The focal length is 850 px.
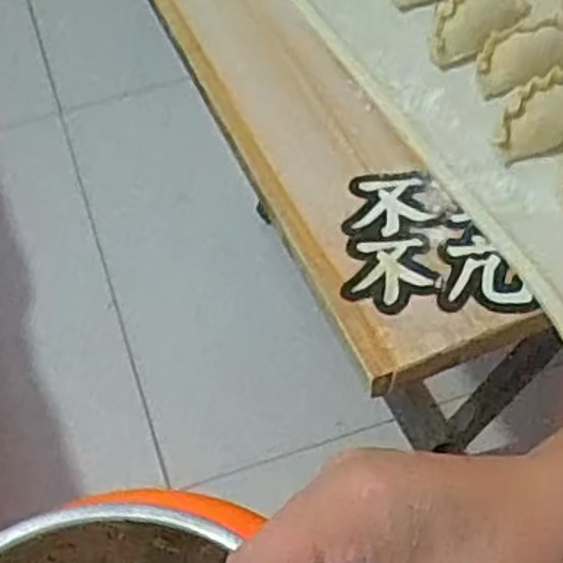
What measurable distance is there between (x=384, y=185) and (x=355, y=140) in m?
0.028

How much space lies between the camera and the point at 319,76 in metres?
0.408

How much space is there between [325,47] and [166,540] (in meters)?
0.269

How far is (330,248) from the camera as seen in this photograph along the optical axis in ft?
1.134

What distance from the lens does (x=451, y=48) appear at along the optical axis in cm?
40.0

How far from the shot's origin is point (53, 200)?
3.993 ft

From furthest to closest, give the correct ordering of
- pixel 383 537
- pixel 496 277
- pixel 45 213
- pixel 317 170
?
pixel 45 213
pixel 317 170
pixel 496 277
pixel 383 537

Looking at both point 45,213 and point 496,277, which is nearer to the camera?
point 496,277

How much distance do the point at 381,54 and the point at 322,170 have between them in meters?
0.081

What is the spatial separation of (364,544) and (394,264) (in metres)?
0.130

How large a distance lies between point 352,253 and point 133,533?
213 mm

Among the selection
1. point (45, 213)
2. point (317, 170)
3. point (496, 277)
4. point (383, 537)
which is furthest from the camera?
point (45, 213)

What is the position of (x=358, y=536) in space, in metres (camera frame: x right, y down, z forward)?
(0.022, 0.073, 0.238)

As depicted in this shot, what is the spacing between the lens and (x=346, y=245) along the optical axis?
0.346 m

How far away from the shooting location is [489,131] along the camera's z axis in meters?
0.371

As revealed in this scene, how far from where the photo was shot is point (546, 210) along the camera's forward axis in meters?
0.342

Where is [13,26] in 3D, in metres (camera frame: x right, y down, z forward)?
(-0.388, -0.365, 1.306)

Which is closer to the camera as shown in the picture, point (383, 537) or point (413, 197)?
point (383, 537)

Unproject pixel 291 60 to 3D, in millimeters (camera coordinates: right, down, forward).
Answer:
(5, -102, 412)

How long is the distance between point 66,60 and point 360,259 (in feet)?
3.281

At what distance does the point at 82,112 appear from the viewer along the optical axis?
1.232 m

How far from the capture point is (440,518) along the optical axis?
0.796 feet

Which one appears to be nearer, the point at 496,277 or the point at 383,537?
the point at 383,537
